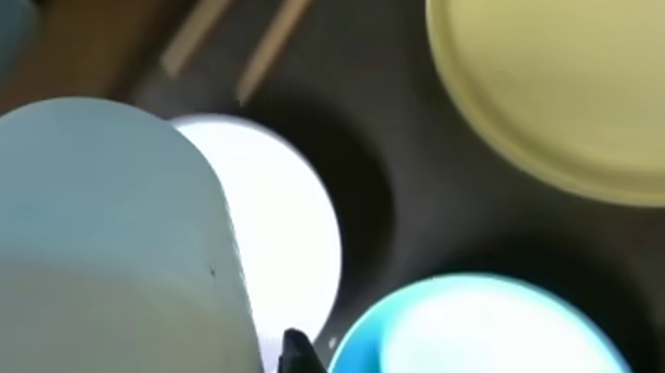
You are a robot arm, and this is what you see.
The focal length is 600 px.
What's the depth to pixel [357, 188]? Measure in m.
Answer:
0.305
Pixel [610, 23] — depth? Measure in m.
Answer:
0.293
Which object, pixel [164, 262] or pixel [474, 84], has more distance to the camera?
Answer:
pixel [474, 84]
Which has more distance from the camera: pixel [88, 346] or pixel [569, 52]?
Answer:
pixel [569, 52]
Guess how far pixel [25, 292] is from the lens. Measure in m.
Answer:
0.061
Find the real distance, not the image one, between pixel [88, 346] and pixel [357, 188]. Measure in m.
Answer:
0.250
